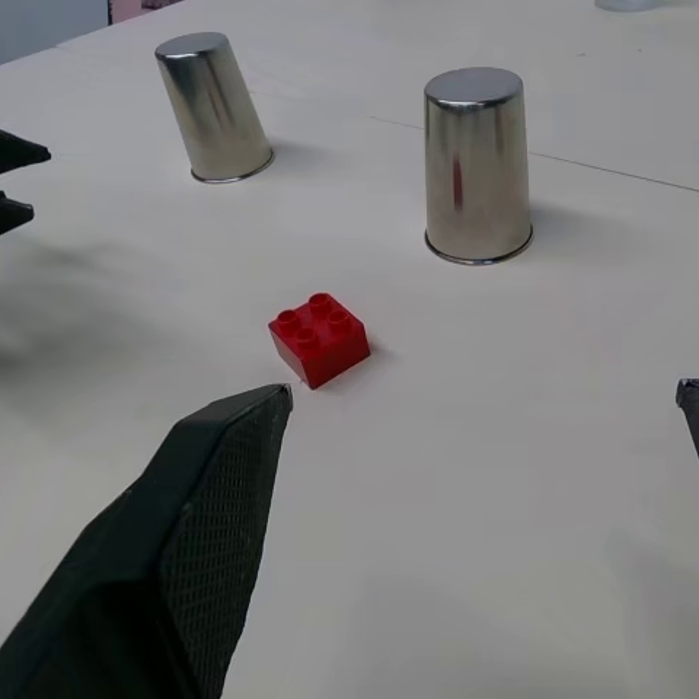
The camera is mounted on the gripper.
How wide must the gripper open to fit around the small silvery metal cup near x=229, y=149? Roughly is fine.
Approx. 0.05 m.
